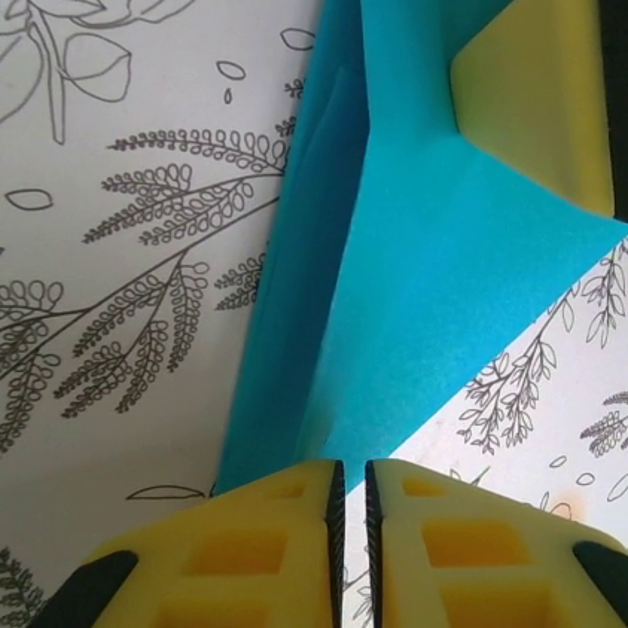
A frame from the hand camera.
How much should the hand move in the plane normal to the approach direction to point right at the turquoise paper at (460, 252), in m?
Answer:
right by 0.021, then up by 0.026
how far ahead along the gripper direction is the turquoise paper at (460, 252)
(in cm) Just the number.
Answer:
3.5
